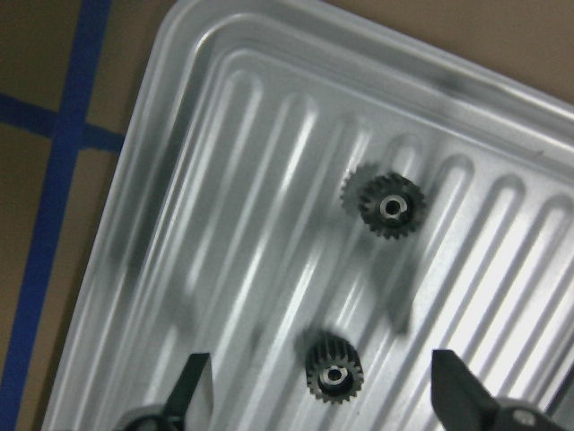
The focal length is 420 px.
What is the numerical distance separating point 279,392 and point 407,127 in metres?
0.11

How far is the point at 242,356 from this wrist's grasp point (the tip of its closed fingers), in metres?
0.03

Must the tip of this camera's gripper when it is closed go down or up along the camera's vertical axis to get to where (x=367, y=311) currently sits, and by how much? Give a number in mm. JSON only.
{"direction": "up", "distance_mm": 21}

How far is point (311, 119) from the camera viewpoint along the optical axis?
0.14m

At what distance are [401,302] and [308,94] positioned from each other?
84 mm

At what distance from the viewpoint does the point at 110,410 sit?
6.65 inches

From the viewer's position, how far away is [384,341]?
162mm

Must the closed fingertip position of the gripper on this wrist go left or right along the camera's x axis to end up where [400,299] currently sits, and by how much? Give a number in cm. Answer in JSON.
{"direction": "right", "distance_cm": 3.1}

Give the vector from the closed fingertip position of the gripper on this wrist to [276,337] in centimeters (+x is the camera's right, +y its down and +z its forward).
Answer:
(-1.6, -1.0, 0.2)

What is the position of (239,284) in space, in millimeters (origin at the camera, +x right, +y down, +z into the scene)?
(-19, 26, 158)

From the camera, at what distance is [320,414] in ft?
0.55

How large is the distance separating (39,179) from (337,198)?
0.358 ft

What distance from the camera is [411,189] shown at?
0.14 m

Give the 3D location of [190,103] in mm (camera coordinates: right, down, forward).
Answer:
(-34, -38, 144)

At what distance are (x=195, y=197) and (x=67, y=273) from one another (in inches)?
2.32

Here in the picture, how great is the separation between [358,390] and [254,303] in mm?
50

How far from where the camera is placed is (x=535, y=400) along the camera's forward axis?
0.545ft

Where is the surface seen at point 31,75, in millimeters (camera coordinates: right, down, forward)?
(-90, -49, 145)

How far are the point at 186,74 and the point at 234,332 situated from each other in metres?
0.10

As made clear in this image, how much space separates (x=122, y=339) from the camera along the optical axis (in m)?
0.16

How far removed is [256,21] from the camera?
0.450 feet

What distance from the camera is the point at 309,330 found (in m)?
0.16
